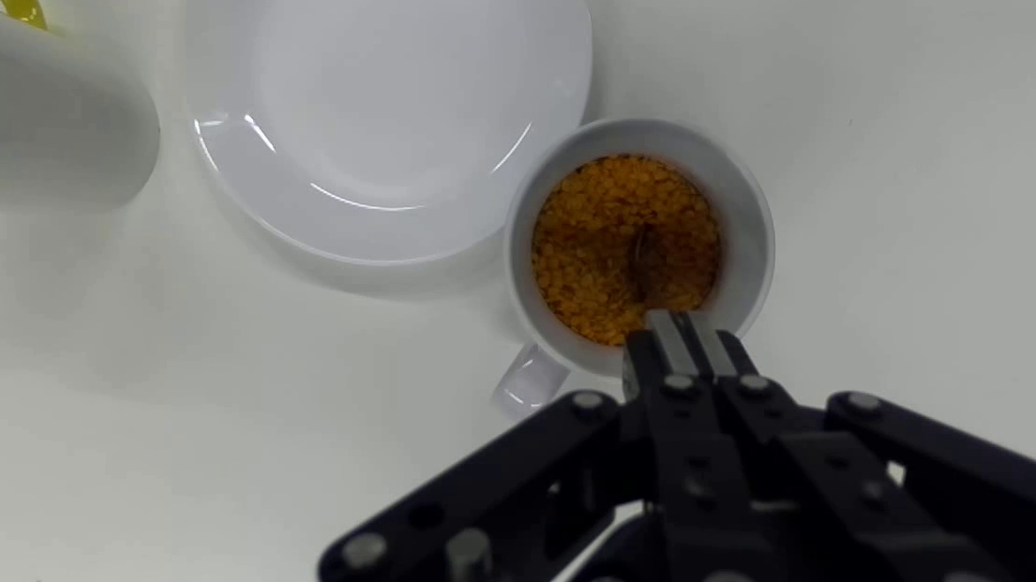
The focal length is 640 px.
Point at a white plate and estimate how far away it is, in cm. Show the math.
Location: (388, 52)
Endpoints: (187, 101), (585, 101)
Size in pixels = 585 − 187 = 398 px
True size ≈ 18.5 cm
Depth = focal length × true size / size in pixels = 640 × 18.5 / 398 = 29.7 cm
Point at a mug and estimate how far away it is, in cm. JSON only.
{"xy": [59, 118], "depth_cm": 25.2}
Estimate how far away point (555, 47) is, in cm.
29.6
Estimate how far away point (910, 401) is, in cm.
30.3
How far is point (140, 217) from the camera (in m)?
0.314
